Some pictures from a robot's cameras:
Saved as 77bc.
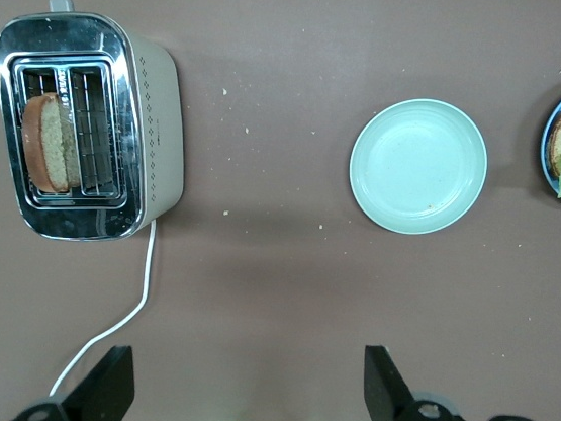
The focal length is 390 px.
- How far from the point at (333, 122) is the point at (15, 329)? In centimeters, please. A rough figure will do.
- They're about 66 cm apart.
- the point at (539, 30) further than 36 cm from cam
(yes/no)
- yes
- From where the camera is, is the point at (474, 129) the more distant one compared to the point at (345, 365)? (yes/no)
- no
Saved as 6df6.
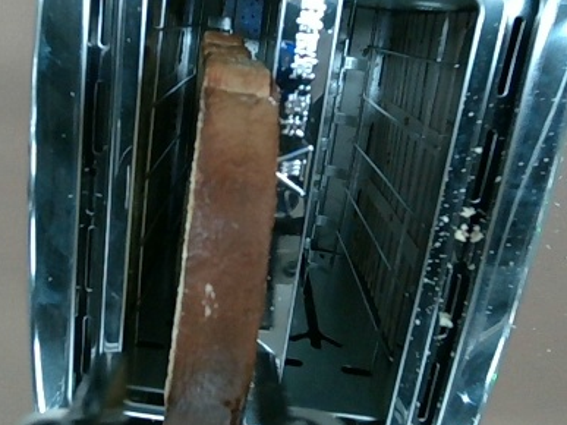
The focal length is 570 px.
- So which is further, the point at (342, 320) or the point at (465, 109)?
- the point at (342, 320)
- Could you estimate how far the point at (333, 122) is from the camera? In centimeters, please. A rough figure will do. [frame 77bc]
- Maybe 59 cm.
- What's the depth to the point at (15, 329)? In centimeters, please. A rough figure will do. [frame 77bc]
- 69 cm, roughly.
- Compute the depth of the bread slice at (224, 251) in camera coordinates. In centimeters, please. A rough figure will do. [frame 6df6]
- 12 cm or so.
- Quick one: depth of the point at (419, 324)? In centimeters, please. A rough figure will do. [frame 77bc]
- About 65 cm from the camera.
